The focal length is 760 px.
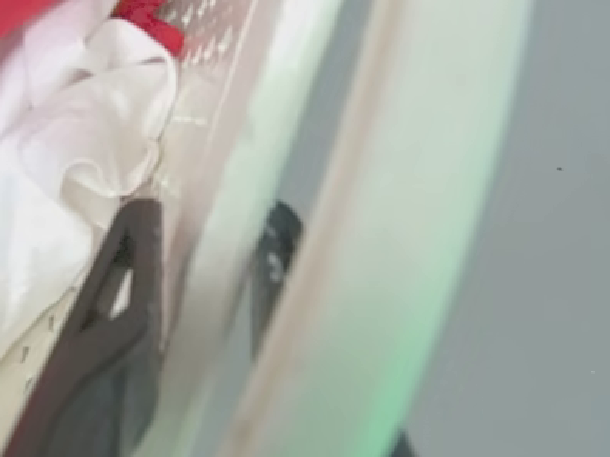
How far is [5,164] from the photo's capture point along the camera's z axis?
0.160m

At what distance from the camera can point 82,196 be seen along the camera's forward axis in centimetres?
16.4

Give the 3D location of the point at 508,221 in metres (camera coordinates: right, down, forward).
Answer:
(0.091, -0.004, 0.371)

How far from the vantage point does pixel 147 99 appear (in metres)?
0.169

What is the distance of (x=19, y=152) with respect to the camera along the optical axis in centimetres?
16.0

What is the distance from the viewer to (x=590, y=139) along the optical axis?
14.79 inches

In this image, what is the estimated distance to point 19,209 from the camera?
159mm

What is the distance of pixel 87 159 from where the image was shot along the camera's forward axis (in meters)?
0.159

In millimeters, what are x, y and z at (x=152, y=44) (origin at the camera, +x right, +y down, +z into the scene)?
(-35, -42, 171)

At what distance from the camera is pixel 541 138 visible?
37.4 centimetres

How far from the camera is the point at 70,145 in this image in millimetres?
159
